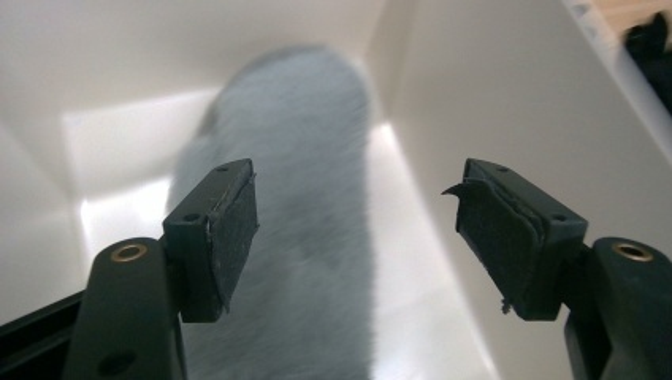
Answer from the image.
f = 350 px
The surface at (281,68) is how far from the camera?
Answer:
24.2 centimeters
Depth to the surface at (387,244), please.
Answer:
22.6 centimeters
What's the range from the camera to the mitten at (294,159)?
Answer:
23.2 centimeters
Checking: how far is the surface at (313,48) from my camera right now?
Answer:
23.8 centimeters
